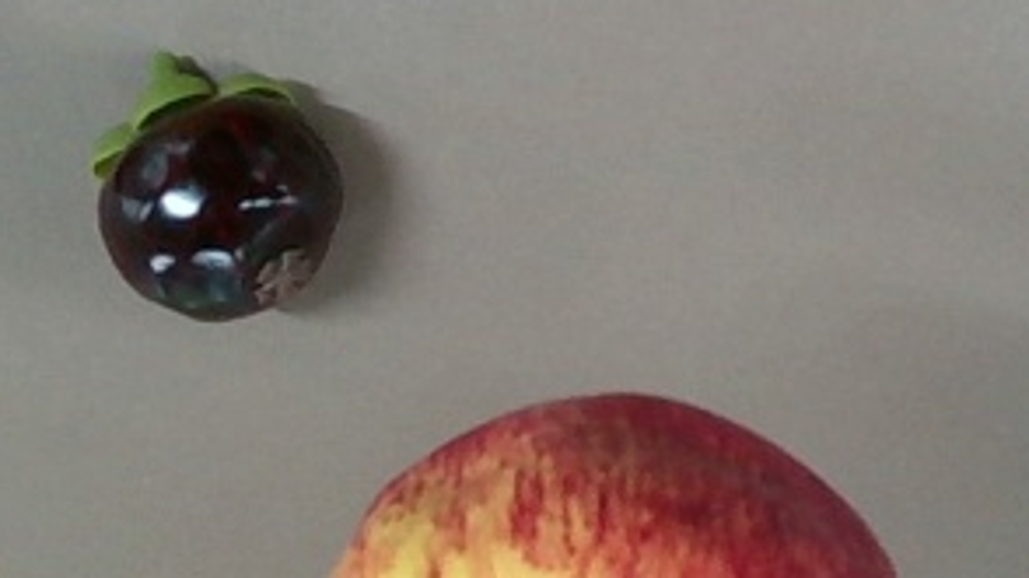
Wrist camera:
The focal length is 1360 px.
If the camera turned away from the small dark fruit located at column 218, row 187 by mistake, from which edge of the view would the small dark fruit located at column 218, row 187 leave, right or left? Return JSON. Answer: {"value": "left"}
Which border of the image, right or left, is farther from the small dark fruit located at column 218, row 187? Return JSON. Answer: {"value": "right"}
